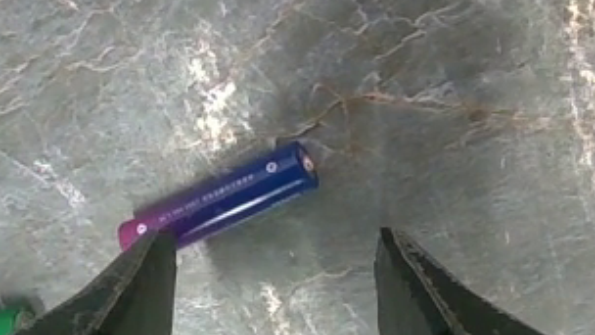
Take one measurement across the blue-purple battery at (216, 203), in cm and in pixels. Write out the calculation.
Actual size ≈ 1.0 cm
Opposite edges: (207, 182), (227, 227)
Size in the image = √((227 - 207)² + (227 - 182)²) = 49 px
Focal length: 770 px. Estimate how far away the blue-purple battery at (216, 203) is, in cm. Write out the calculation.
Depth = focal length × actual size / size in the image = 770 × 1.0 / 49 = 15.7 cm
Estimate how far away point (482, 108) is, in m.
0.146
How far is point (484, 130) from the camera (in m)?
0.147
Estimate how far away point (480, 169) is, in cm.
15.0
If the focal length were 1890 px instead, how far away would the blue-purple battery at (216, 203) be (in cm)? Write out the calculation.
Depth = focal length × actual size / size in the image = 1890 × 1.0 / 49 = 38.6 cm
